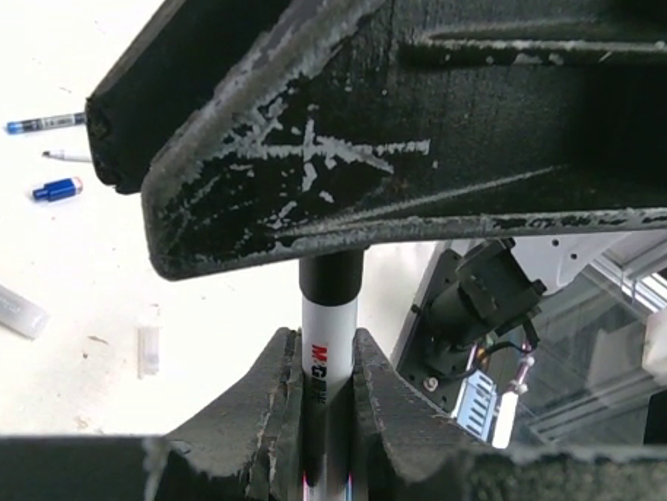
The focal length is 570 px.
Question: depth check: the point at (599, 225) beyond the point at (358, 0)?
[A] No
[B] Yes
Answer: [B] Yes

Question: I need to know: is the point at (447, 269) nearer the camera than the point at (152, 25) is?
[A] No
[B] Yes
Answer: [A] No

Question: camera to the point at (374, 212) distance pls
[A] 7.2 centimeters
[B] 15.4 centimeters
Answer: [A] 7.2 centimeters

